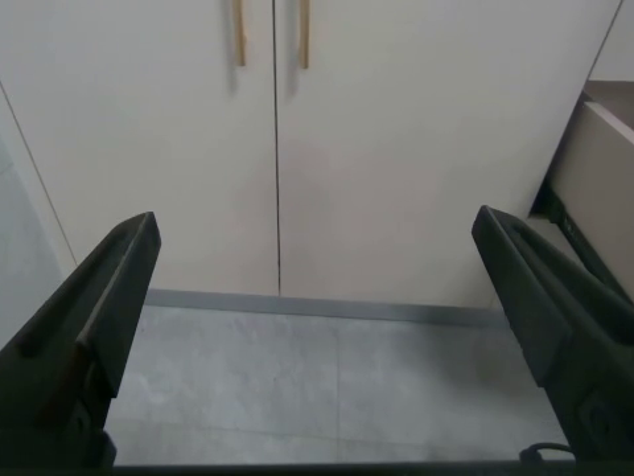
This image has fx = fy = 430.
| sensor-to-cabinet doors at (276, 146) distance | 26.0 inches |
| the surface at (218, 130) distance to camera | 25.2 inches |
| closer to camera (the surface at (272, 300) vs the surface at (388, 90)) | The surface at (388, 90) |
| closest to lens, the surface at (46, 247) or the surface at (431, 28) | The surface at (431, 28) |
| the surface at (377, 83) or the surface at (32, 224) farther away | The surface at (32, 224) |
| Distance (the cabinet doors at (276, 146), the surface at (388, 90)) | 7.2 inches |
| Euclidean distance the surface at (431, 28) to the surface at (32, 224) | 28.3 inches |
